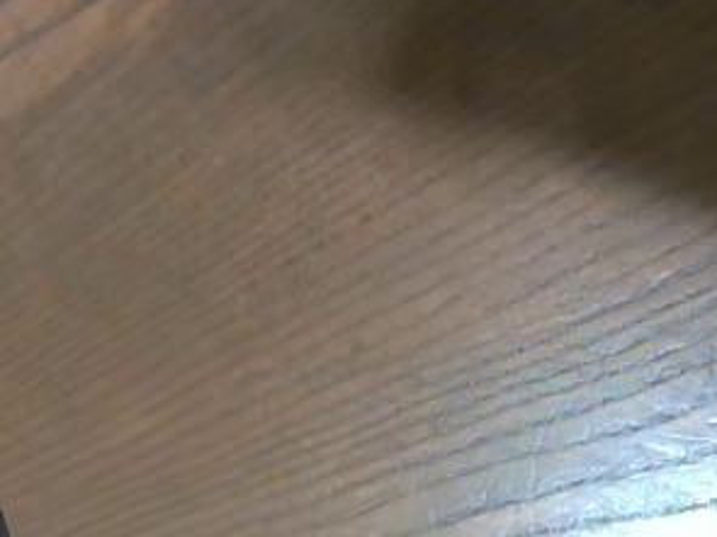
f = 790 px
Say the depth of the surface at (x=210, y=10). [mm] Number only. 200
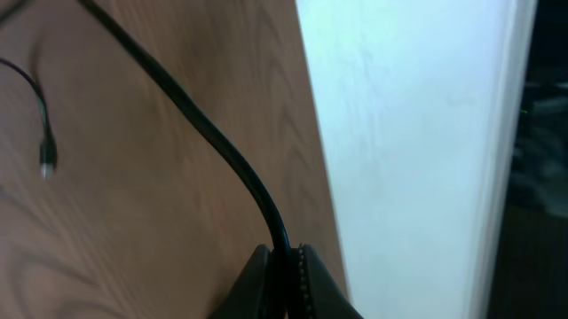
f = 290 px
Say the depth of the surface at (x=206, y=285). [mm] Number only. 550
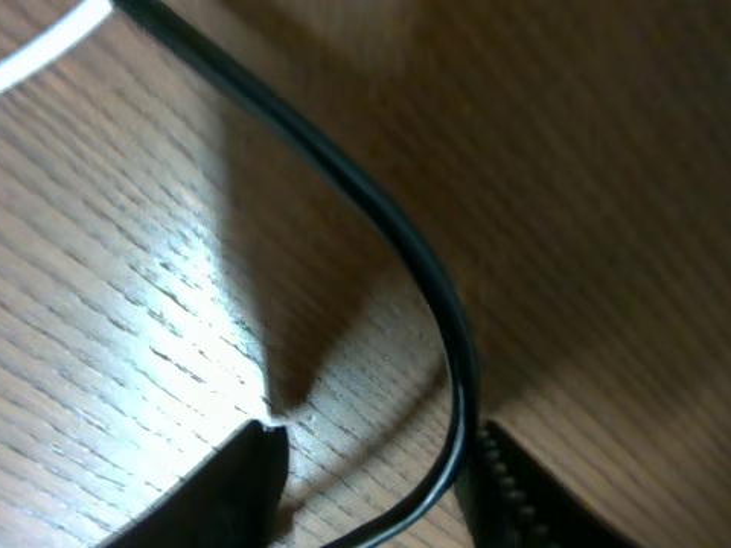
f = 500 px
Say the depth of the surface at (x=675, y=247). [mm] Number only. 91
